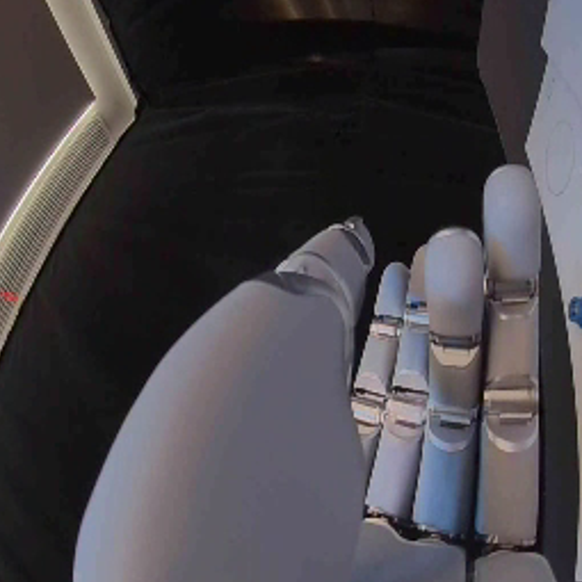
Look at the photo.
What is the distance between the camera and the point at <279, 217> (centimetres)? 93.5 cm.
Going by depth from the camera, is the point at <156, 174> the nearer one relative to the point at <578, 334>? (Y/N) N.
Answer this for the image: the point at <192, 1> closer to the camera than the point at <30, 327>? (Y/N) N.
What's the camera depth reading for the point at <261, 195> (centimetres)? 100.4 cm.
